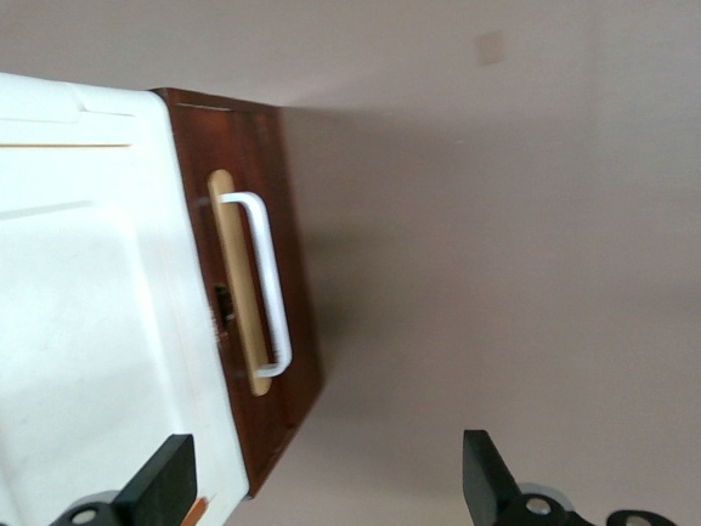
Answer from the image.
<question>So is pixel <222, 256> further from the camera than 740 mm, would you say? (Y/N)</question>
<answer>N.</answer>
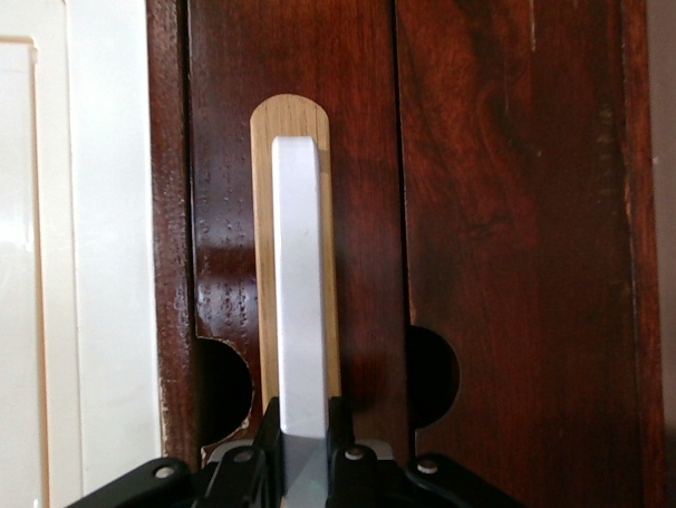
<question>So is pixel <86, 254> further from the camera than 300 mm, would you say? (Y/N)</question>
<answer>N.</answer>
